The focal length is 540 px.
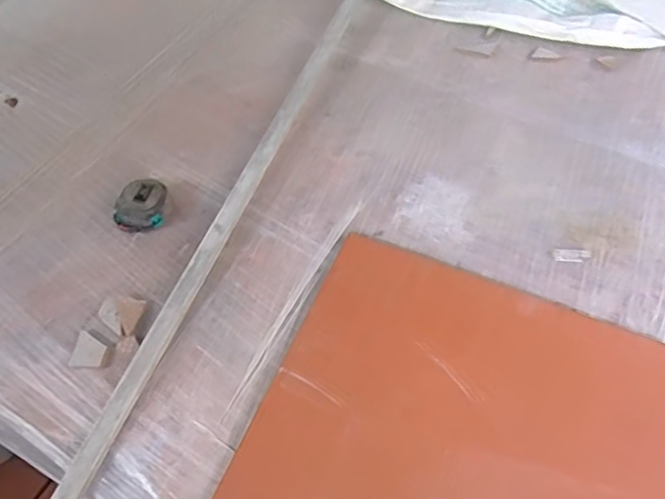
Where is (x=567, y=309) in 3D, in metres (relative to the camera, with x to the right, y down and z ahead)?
(0.284, 0.072, 0.639)

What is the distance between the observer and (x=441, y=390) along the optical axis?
604 mm

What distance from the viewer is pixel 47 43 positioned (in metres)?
0.941

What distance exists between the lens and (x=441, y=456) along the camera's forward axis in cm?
57.3

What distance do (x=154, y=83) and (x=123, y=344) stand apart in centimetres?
44.0

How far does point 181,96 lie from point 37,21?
0.322m

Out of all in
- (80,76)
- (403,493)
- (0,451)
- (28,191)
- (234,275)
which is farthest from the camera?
(0,451)

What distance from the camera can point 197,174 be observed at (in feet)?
2.631

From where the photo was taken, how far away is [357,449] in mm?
577

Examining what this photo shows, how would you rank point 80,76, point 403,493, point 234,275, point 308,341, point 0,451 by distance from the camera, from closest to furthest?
point 403,493, point 308,341, point 234,275, point 80,76, point 0,451

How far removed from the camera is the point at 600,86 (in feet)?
2.787

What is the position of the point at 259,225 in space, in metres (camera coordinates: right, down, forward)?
(-0.100, -0.033, 0.741)

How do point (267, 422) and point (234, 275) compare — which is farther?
point (234, 275)

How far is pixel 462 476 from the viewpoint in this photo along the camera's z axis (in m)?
0.563

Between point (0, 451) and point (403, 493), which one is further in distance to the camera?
point (0, 451)

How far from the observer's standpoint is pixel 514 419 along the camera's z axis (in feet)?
1.917

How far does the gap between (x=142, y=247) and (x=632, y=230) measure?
659 millimetres

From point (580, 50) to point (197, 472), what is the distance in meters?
0.856

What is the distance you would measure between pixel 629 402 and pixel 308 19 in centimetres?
77.1

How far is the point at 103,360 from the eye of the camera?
0.657 meters

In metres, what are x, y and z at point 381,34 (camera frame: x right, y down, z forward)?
(0.086, -0.372, 0.928)

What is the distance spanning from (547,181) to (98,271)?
2.056 feet

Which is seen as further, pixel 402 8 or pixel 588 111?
pixel 402 8
